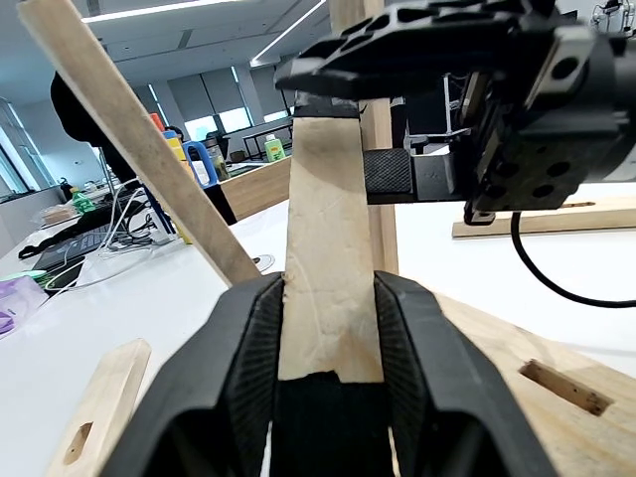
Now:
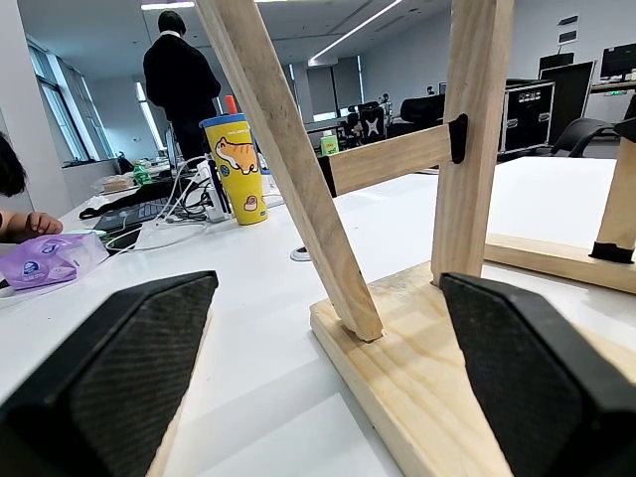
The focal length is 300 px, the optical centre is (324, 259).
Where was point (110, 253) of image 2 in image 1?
[50, 295]
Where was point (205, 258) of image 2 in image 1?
[153, 286]
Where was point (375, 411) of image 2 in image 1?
hidden
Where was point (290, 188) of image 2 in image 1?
[179, 223]
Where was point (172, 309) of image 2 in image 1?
on the gripper
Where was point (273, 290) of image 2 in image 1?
hidden
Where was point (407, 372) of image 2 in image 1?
hidden
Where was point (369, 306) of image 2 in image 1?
hidden
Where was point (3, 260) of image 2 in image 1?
out of view
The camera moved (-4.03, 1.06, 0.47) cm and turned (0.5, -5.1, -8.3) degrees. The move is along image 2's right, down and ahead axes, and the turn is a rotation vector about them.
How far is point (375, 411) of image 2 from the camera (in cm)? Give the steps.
In image 1: hidden, so can't triangulate
Estimated depth ≈ 16.6 cm
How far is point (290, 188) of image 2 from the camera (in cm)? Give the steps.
In image 1: (179, 223)
Lens distortion: small
Corrected for the turn = (179, 223) rotated by (-0.5, 5.1, 8.3) degrees = (217, 209)
Parallax in x = 217 − 290 = -73 px
Pixels from centre = 217 − 324 = -107 px
Depth = (focal length × move right − pixels from centre × move ahead) ÷ parallax = (300 × (-4.03) − (-107) × 0.47) ÷ (-73) = (-1209 − (-50.29)) ÷ (-73) = -1158.71 ÷ (-73) = 15.9 cm
